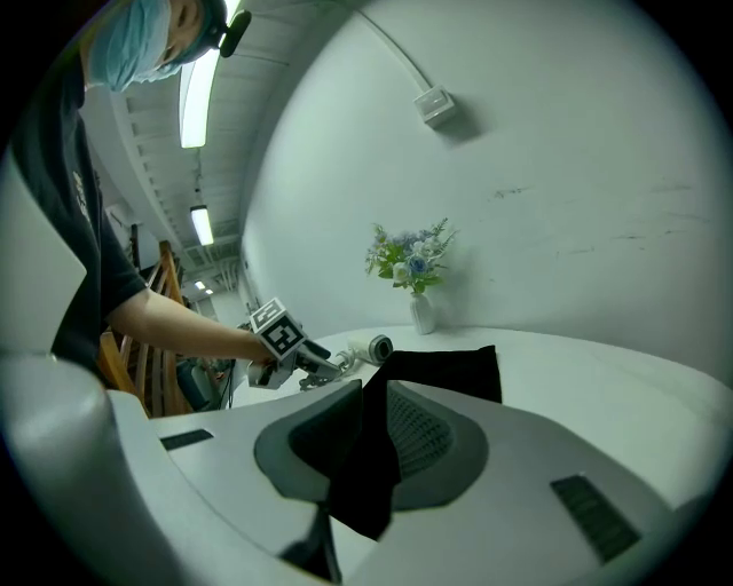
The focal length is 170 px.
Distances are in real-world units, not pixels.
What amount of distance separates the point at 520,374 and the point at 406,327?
0.39m

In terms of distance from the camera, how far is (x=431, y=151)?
36.9 cm

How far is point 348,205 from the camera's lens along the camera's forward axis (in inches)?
25.25

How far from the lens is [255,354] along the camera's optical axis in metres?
0.28

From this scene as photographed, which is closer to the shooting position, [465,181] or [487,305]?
[465,181]

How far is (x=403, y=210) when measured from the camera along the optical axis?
0.49 m

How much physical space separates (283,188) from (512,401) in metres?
1.46

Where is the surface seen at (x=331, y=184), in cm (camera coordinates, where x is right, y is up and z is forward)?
(-16.2, 48.1, 67.7)

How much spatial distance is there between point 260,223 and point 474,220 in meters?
1.95

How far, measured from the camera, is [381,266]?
43.8 cm

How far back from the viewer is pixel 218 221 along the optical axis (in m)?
2.21

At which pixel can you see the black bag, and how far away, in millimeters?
[448, 373], 293 millimeters

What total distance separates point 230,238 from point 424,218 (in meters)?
3.63

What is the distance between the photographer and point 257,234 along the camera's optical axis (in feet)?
5.80

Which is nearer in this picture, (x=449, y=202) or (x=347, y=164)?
(x=449, y=202)

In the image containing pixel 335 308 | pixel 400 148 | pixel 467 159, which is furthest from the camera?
pixel 335 308

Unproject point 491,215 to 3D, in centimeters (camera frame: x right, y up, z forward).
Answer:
(28.5, 18.2, 33.0)

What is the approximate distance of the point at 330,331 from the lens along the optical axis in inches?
42.19
